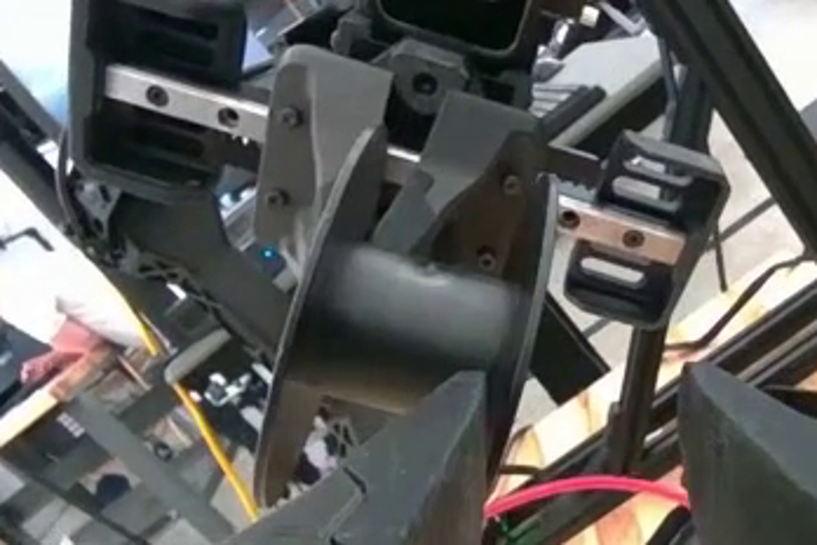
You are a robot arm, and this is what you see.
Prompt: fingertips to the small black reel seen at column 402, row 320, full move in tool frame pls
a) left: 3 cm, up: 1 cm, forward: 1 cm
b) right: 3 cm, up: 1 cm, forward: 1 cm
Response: a

